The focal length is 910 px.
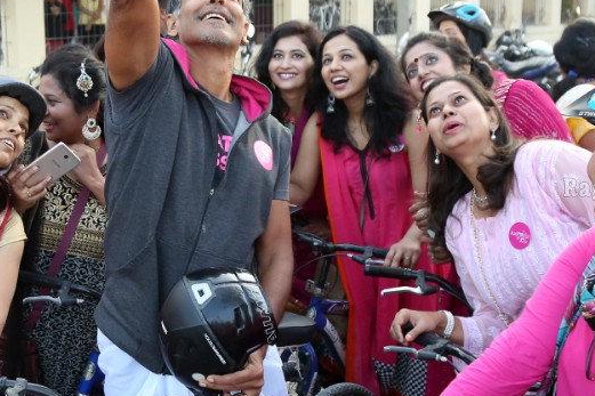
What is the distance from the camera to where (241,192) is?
2.36m

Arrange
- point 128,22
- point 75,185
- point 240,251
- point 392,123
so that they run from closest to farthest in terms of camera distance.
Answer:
point 128,22, point 240,251, point 75,185, point 392,123

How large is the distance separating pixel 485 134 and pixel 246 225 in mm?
994

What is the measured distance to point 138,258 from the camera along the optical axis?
2248 mm

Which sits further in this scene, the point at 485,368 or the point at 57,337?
the point at 57,337

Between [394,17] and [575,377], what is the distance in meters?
15.7

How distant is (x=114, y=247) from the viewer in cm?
228

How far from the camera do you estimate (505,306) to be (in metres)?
2.92

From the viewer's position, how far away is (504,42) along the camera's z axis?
11055mm

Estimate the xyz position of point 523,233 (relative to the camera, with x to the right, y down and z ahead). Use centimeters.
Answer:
(68, 10, 289)

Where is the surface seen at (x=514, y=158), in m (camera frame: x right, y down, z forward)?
(0.66, -0.13, 2.94)

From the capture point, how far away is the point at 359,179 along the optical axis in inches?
144

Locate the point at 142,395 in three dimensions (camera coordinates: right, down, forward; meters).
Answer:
(-0.41, 0.52, 2.38)

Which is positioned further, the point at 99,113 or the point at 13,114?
the point at 99,113

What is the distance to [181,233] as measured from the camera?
7.46 feet

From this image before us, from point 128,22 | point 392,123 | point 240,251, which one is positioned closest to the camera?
point 128,22

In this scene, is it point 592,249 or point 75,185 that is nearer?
point 592,249

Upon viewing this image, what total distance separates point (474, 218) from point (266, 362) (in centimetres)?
89

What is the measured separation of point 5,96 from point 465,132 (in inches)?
56.6

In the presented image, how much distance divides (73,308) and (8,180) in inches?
20.1

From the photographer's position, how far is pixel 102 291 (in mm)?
2615

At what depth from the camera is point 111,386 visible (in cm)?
242

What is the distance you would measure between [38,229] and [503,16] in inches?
715
